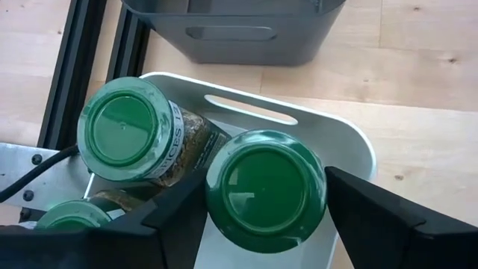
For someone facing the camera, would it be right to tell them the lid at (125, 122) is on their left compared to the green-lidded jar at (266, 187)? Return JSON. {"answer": "no"}
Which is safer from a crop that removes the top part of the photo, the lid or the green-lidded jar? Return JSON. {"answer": "the green-lidded jar"}
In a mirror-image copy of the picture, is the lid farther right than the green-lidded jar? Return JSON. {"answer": "yes"}
